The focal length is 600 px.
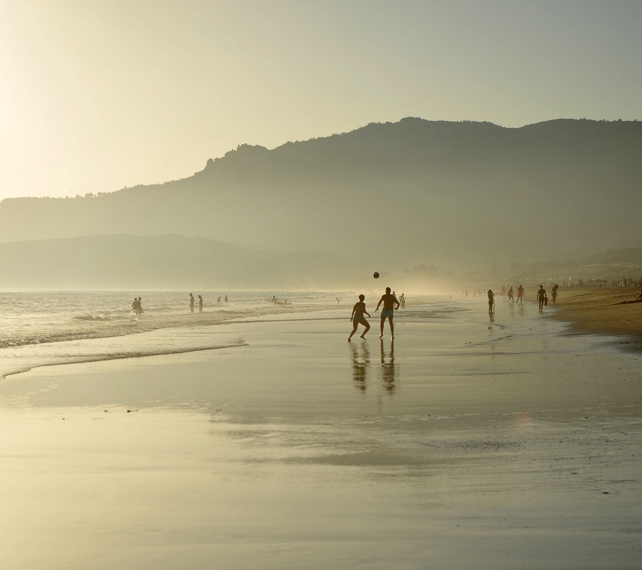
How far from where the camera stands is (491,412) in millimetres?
9305

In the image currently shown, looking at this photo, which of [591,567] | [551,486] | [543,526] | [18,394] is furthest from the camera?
[18,394]

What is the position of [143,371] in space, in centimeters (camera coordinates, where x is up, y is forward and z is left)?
(-221, 1526, 452)

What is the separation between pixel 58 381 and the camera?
13719 mm

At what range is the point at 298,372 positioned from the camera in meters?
14.7

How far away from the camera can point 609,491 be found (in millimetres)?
5398

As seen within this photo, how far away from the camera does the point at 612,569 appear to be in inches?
154

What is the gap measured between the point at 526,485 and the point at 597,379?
7373mm

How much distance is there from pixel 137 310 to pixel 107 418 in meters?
53.4

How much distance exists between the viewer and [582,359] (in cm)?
1541

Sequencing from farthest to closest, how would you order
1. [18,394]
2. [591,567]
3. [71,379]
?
1. [71,379]
2. [18,394]
3. [591,567]

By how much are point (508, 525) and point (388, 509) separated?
99cm

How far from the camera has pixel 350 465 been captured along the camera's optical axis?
654cm

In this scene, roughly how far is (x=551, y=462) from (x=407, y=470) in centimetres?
156

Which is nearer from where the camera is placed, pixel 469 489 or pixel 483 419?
pixel 469 489

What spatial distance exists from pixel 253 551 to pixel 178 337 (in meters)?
24.4

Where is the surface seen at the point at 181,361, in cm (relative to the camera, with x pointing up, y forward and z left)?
(-222, 1733, 402)

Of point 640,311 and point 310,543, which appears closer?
point 310,543

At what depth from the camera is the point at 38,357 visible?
19.1m

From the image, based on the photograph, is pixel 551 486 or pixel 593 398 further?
pixel 593 398

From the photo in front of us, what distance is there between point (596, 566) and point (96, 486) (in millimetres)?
4523

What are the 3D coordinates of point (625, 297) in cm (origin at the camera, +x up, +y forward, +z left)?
(-107, 5059, -2574)

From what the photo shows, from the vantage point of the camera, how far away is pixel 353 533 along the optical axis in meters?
4.64
